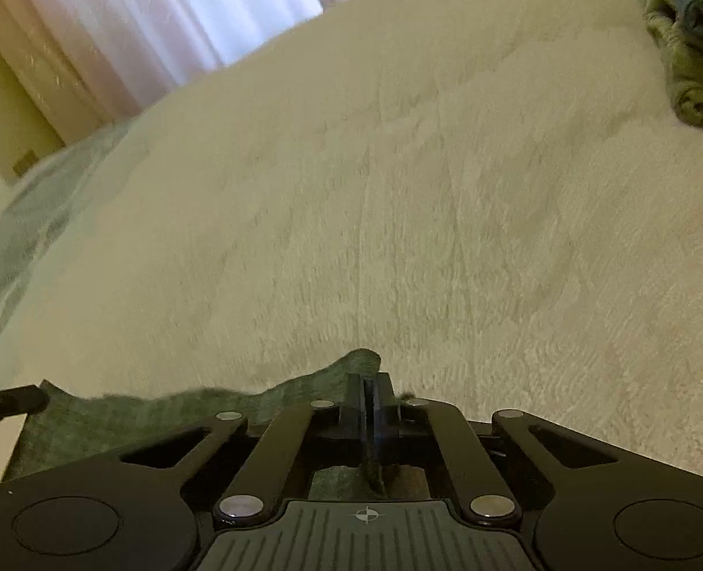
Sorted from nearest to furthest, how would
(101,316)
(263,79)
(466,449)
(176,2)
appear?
(466,449) → (101,316) → (263,79) → (176,2)

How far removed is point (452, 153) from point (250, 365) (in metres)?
0.22

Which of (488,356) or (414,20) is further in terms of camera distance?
(414,20)

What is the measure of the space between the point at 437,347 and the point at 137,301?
0.996 ft

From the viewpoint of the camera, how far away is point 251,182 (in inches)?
17.01

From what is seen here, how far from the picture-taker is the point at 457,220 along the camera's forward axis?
0.861ft

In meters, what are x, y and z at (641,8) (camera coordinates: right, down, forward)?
(0.334, -0.318, 0.319)

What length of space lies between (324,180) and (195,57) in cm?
135.6

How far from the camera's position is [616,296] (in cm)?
17.9

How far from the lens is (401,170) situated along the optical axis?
325 mm

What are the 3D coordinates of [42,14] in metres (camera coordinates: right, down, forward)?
(-1.189, -1.019, 1.019)

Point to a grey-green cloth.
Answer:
(139, 422)

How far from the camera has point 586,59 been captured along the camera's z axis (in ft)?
1.04

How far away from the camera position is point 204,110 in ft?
2.46

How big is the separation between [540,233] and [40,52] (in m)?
1.90

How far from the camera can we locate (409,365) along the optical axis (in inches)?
8.17

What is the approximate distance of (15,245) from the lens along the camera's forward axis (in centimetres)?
74.4

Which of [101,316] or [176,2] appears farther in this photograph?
[176,2]
